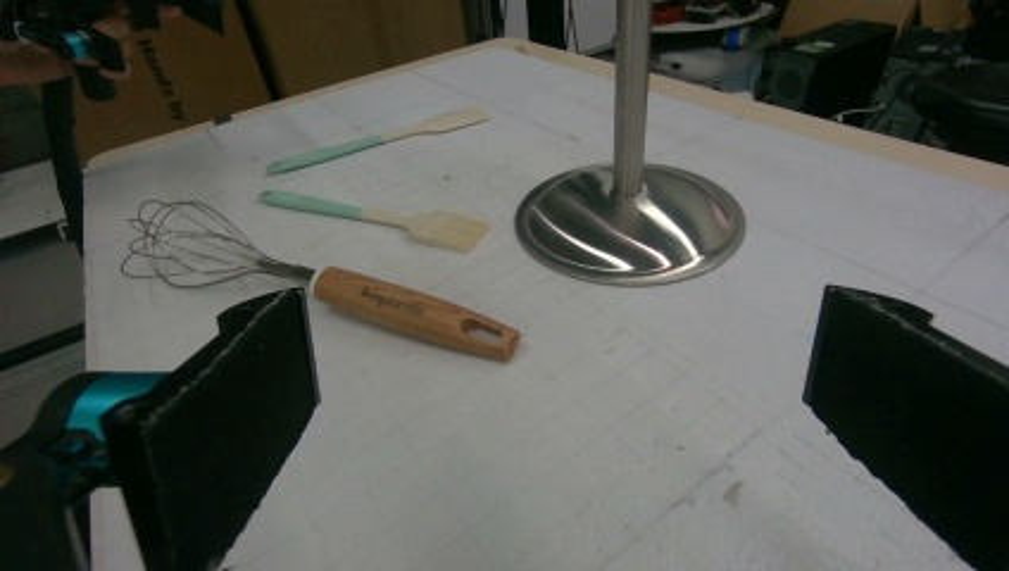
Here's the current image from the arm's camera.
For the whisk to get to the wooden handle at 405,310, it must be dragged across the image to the right.
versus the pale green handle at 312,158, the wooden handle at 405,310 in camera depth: closer
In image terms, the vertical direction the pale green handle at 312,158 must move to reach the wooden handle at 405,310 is down.
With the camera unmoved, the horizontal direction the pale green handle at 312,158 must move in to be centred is right.
